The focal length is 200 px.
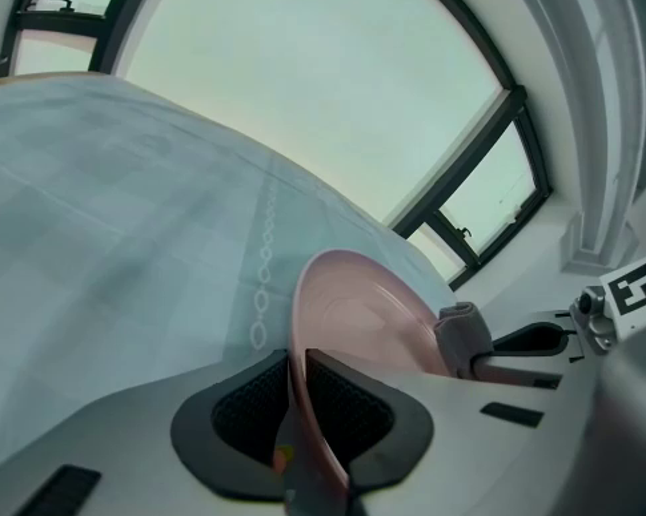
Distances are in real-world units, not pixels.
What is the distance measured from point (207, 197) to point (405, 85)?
3.106 feet

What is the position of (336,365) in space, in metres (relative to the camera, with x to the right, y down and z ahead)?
(0.007, 0.052, 0.092)

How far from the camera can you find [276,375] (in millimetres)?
89

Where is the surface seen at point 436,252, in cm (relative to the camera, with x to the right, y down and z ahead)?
(75.1, -3.5, 126.9)

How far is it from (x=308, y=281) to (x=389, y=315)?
0.12 metres

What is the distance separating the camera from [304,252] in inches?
9.01

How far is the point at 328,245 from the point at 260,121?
71.0 cm

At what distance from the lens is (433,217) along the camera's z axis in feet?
3.39

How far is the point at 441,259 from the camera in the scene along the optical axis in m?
1.33

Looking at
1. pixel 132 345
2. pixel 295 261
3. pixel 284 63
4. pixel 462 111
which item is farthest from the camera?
pixel 462 111

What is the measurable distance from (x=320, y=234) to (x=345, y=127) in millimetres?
698

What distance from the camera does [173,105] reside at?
320mm

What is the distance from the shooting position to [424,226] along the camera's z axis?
3.624ft

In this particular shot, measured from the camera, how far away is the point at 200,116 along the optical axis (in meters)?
0.36

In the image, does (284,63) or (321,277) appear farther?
(284,63)

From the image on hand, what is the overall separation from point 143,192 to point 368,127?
886mm

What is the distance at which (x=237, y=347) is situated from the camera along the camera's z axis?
0.346ft

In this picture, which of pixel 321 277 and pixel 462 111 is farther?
pixel 462 111

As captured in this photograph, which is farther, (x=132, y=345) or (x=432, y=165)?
(x=432, y=165)

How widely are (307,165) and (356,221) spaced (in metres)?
0.50

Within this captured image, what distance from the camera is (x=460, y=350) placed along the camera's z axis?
16.1 centimetres

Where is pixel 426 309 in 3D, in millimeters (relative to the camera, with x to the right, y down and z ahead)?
(129, 64, 237)

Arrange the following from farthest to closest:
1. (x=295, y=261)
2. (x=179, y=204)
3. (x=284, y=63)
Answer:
(x=284, y=63) > (x=295, y=261) > (x=179, y=204)
